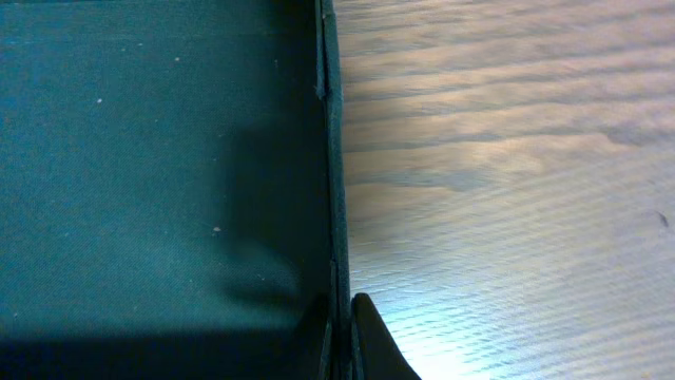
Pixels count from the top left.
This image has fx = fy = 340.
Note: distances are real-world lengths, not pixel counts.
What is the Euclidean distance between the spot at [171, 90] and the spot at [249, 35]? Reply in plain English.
Approximately 4.1 cm.
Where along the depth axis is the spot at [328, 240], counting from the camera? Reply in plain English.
Close to 15.0 cm.
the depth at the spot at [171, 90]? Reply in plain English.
About 14.8 cm.
